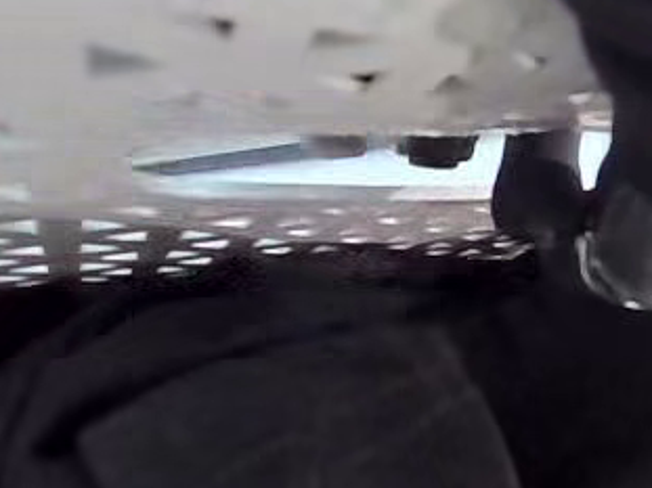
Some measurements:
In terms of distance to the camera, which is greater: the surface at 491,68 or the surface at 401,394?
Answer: the surface at 401,394
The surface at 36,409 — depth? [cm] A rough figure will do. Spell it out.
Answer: thirteen centimetres
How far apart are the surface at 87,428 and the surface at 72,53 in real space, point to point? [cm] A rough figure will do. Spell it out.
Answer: seven centimetres
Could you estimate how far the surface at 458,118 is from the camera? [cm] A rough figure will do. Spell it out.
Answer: ten centimetres
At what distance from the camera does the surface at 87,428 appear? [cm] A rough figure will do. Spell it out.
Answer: twelve centimetres
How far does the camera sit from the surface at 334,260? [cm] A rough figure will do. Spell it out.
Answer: eighteen centimetres
